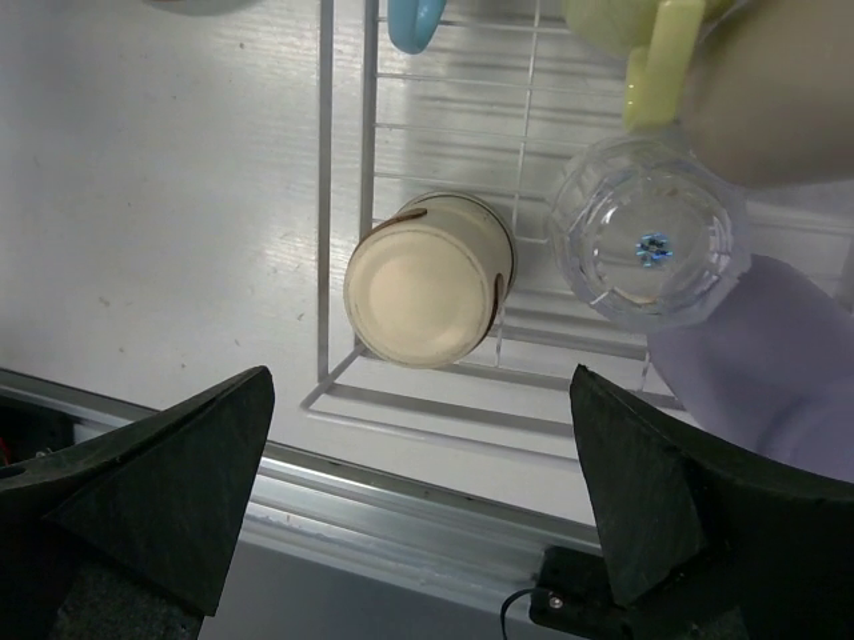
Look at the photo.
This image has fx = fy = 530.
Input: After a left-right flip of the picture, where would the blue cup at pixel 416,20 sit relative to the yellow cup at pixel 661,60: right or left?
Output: Right
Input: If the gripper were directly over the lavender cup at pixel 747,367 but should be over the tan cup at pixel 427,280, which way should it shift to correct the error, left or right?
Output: Left
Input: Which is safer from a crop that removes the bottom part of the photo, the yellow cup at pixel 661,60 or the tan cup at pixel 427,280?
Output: The yellow cup
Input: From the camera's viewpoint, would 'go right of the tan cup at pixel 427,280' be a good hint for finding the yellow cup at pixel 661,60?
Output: Yes
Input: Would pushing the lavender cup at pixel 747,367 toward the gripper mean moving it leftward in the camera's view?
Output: Yes
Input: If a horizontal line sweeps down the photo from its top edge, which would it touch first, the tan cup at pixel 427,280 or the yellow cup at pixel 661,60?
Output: The yellow cup
